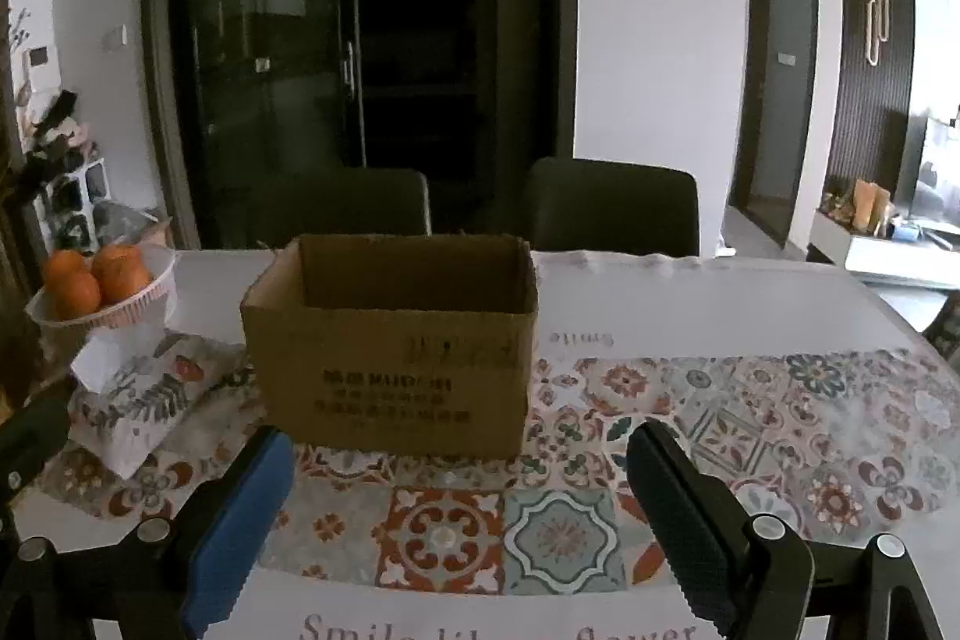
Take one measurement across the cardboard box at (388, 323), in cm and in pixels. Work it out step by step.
True span ≈ 20.4 cm
Edges: (383, 450), (392, 237)
Span in pixels = sqrt((392 - 383)^2 + (450 - 237)^2) = 213 px
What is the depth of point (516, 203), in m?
1.816
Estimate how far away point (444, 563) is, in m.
0.320
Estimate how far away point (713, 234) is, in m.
1.625
